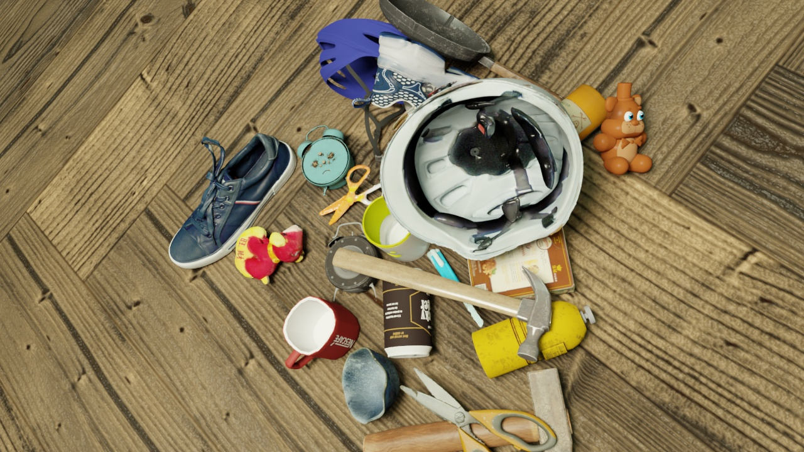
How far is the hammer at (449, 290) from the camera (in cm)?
82.3
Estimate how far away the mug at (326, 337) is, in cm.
89.2
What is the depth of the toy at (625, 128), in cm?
83.3
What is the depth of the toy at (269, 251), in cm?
98.4
